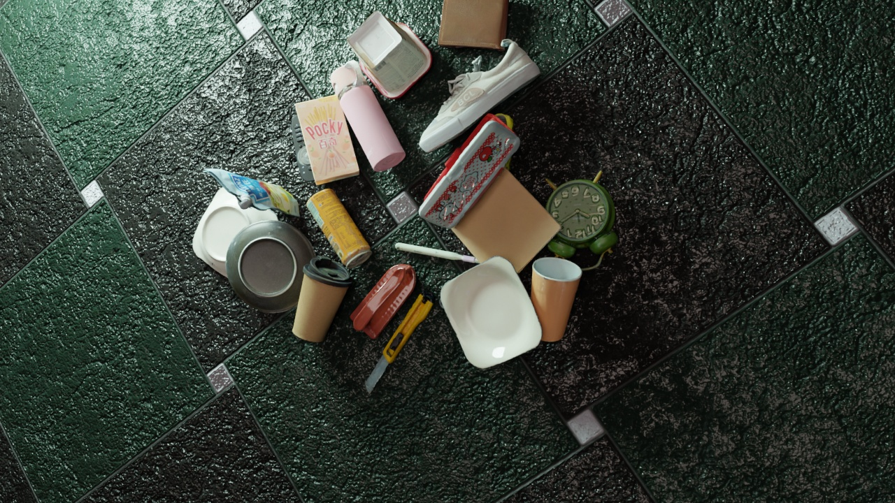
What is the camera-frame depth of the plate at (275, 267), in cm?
121.2
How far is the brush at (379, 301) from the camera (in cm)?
114.1
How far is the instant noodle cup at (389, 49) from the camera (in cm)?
113.5
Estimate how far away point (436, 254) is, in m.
1.132
